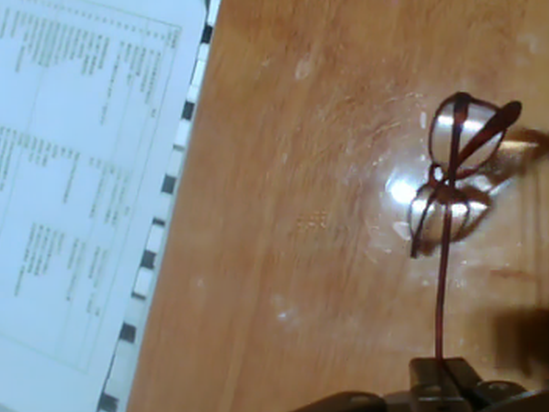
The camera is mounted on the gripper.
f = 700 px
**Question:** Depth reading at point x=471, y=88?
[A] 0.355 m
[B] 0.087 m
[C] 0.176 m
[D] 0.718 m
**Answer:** A

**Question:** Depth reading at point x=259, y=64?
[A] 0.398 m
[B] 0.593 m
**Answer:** A

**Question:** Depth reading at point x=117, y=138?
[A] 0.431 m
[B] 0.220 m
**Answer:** A

